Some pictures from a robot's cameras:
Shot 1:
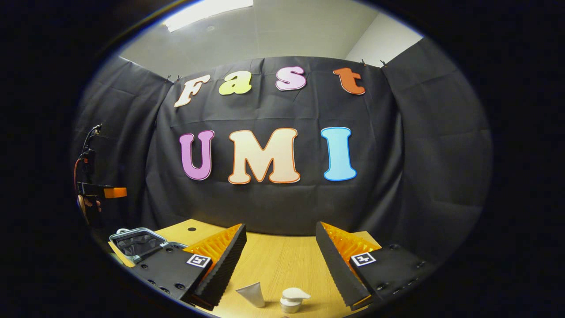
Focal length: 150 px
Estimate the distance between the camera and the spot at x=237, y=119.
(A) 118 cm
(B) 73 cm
(B)

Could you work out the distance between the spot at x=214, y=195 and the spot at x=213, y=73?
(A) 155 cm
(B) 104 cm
(B)

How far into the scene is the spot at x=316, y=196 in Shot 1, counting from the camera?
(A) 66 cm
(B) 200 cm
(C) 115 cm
(A)

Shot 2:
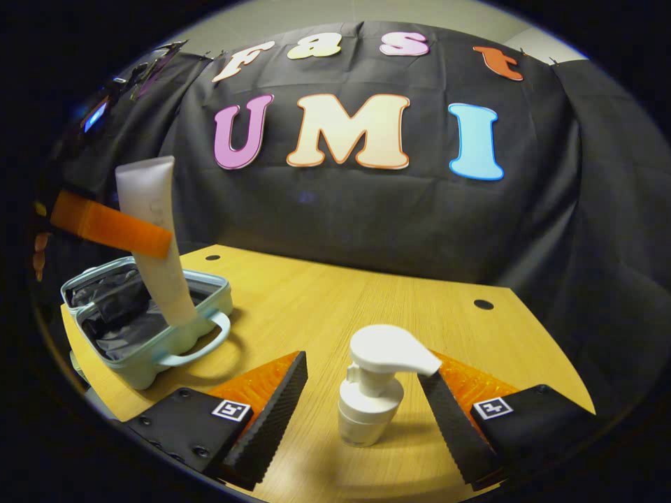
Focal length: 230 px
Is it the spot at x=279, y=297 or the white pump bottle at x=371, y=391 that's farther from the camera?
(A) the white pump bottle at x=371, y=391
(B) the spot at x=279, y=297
(B)

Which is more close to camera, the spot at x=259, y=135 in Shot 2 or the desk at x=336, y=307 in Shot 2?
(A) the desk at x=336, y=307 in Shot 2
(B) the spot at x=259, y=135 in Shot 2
(A)

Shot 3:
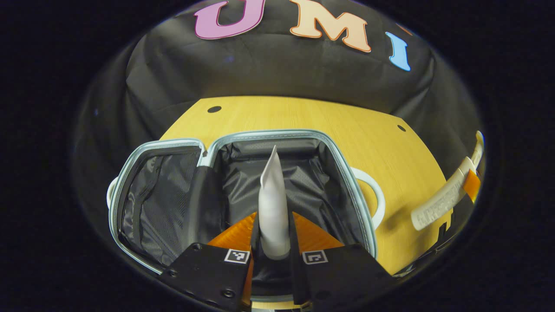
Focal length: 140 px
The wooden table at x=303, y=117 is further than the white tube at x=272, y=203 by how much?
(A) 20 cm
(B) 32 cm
(B)

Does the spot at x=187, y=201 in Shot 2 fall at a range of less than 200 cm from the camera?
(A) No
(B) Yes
(B)

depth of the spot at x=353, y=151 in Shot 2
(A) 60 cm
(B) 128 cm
(A)

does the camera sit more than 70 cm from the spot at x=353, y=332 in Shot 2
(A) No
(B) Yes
(A)

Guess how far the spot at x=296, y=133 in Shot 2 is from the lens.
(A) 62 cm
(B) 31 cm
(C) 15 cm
(A)

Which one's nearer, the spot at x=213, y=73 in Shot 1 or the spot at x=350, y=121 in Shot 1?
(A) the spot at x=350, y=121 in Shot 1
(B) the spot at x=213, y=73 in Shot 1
(A)

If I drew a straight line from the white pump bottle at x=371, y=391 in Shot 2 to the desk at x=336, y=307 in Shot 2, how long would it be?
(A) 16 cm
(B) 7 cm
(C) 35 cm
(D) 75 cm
(C)

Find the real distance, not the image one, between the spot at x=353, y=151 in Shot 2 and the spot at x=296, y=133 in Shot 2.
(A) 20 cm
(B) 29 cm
(A)

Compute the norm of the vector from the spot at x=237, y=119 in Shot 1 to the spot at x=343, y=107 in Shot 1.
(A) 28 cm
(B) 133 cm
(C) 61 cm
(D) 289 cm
(C)

